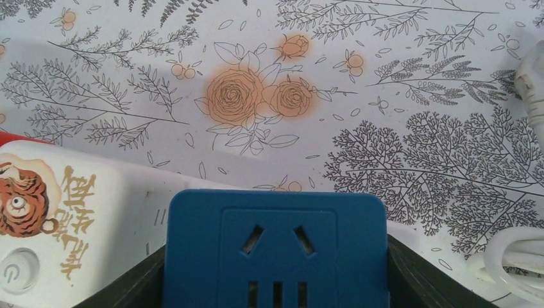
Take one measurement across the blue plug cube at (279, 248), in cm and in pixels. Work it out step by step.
Physical size ≈ 5.7 cm
Endpoints: (166, 248), (387, 248)
Apparent size = 387 − 166 = 221 px
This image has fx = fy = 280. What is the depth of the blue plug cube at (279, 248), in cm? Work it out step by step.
Distance = focal length × physical size ÷ apparent size = 280 × 5.7 ÷ 221 = 7.2 cm
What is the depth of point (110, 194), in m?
0.097
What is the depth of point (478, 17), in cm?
19.2
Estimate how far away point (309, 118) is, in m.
0.188
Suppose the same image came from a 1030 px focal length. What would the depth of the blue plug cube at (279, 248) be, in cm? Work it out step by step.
Distance = focal length × physical size ÷ apparent size = 1030 × 5.7 ÷ 221 = 26.6 cm
